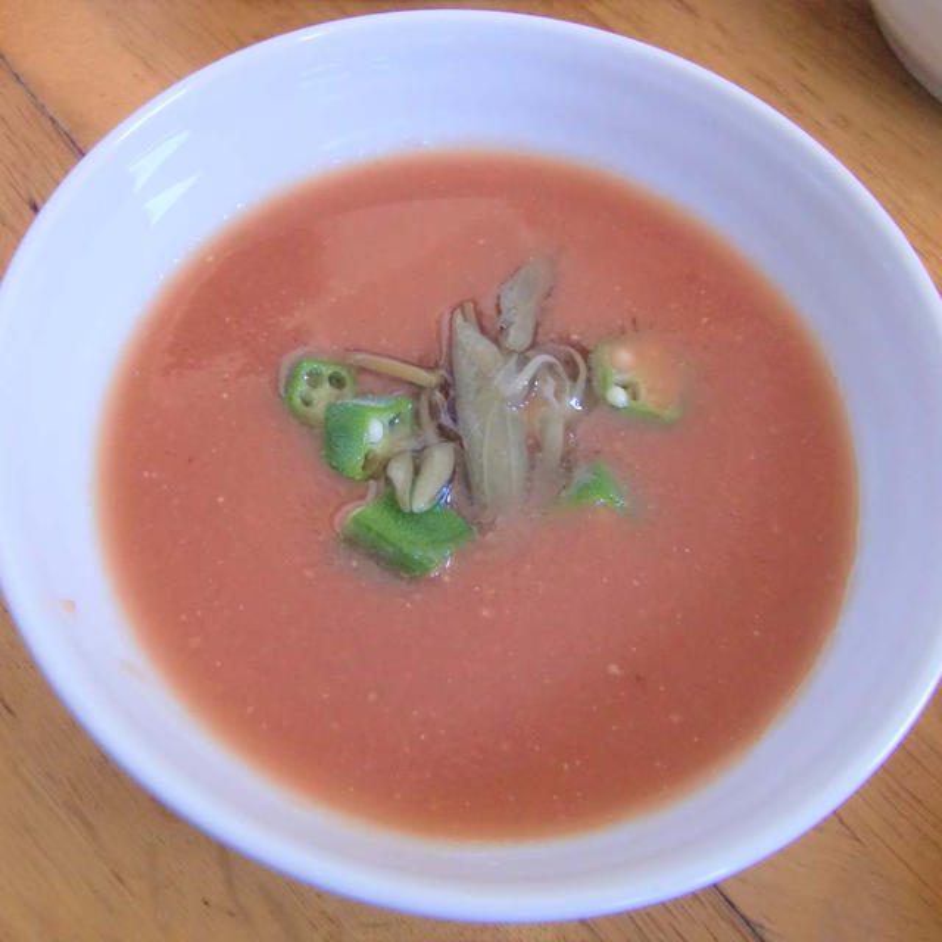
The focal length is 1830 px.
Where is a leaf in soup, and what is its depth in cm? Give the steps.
Position in the image: (486, 418)
Edge pixels: (462, 305), (505, 507)
Size in the image = √((505 - 462)² + (507 - 305)²) = 207 px
Physical size ≈ 3.5 cm
Distance = focal length × physical size / size in the image = 1830 × 3.5 / 207 = 30.9 cm
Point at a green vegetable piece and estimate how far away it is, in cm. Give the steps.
Position in the image: (406, 535)
Edge pixels: (343, 527), (465, 542)
Size in the image = √((465 - 343)² + (542 - 527)²) = 123 px
Physical size ≈ 2.0 cm
Distance = focal length × physical size / size in the image = 1830 × 2.0 / 123 = 29.8 cm
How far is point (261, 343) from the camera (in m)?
0.311
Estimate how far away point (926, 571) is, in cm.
27.4
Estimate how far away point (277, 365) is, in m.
0.308
